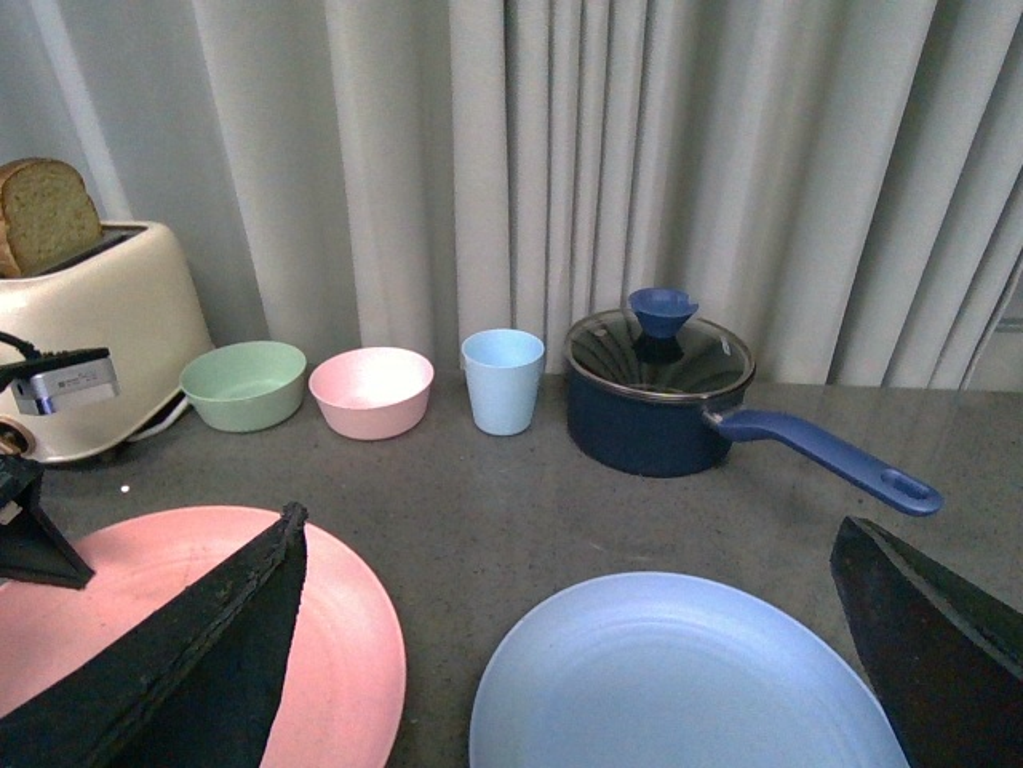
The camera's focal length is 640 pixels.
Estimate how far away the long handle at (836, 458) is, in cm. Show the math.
Actual size ≈ 15.9 cm
Edge pixels: (727, 413), (942, 503)
Size in the image = √((942 − 727)² + (503 − 413)²) = 233 px
Distance from the camera = focal length × actual size / size in the image = 640 × 15.9 / 233 = 43.7 cm
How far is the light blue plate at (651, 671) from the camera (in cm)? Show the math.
Actual size ≈ 21.2 cm
Edge pixels: (486, 670), (851, 670)
Size in the image = 851 − 486 = 365 px
Distance from the camera = focal length × actual size / size in the image = 640 × 21.2 / 365 = 37.2 cm
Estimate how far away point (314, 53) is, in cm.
58.7
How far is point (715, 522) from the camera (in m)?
0.505
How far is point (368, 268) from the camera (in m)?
0.655
